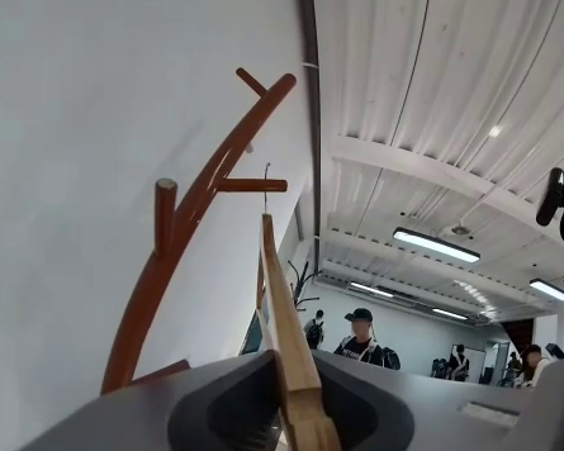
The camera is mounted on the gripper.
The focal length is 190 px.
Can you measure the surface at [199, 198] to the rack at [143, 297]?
4.8 inches.
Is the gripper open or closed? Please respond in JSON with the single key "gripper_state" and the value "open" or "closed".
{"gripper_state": "closed"}
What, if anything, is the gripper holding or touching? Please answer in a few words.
A wooden clothes hanger.
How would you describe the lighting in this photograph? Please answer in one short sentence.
The indoor space is brightly lit, with elongated lights visible on the ceiling.
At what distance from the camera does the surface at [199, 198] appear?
8.3 inches.
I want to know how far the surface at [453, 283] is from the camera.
115.1 inches.
